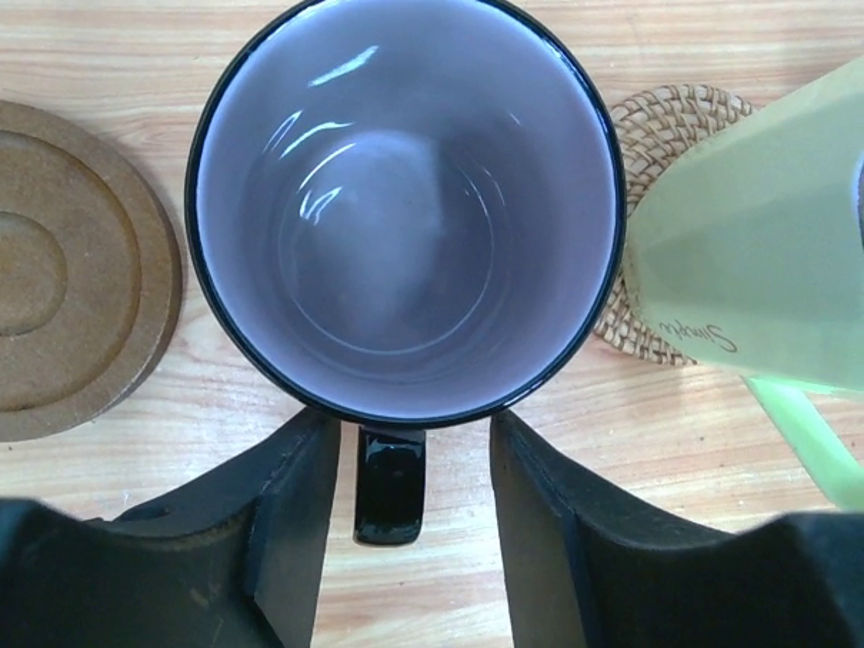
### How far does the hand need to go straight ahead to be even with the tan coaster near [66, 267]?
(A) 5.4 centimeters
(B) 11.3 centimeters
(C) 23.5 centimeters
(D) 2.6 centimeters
(A) 5.4 centimeters

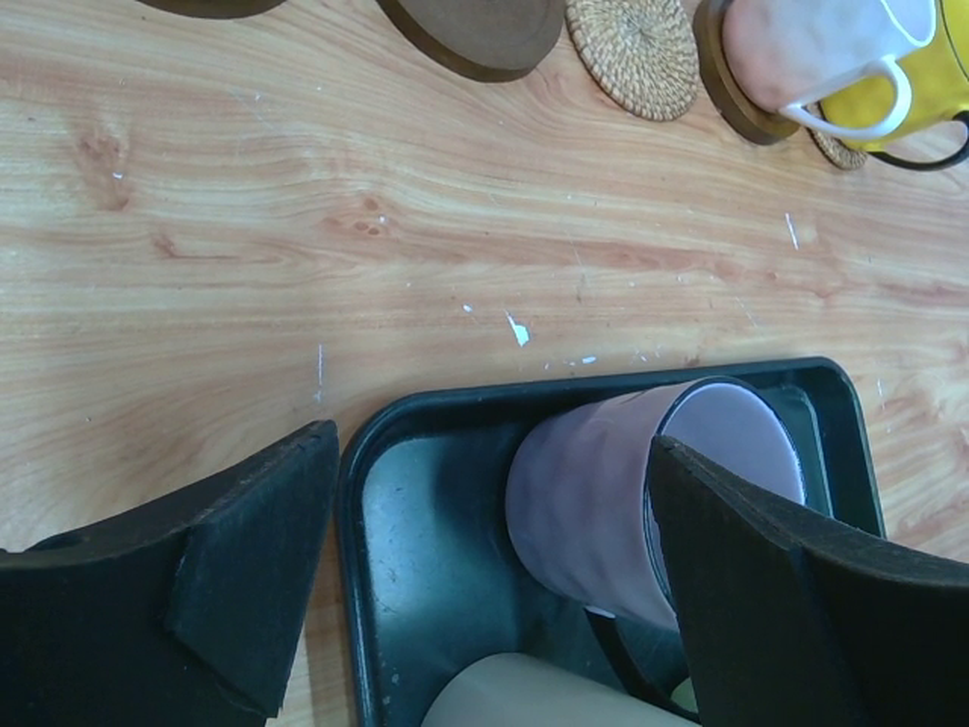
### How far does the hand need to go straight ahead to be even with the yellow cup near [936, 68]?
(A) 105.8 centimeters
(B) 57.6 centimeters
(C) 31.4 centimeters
(C) 31.4 centimeters

